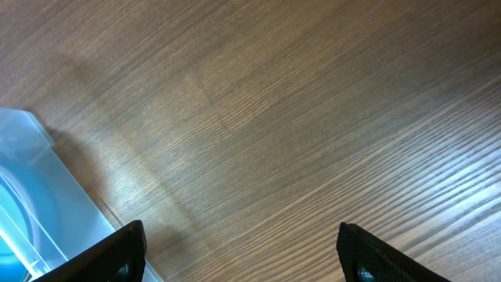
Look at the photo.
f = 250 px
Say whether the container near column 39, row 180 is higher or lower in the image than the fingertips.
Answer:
higher
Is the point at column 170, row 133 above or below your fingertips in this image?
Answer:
above
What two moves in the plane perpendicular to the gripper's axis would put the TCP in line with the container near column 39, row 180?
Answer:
268 mm to the left and 109 mm down
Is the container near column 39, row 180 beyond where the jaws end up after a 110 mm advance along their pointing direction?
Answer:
yes
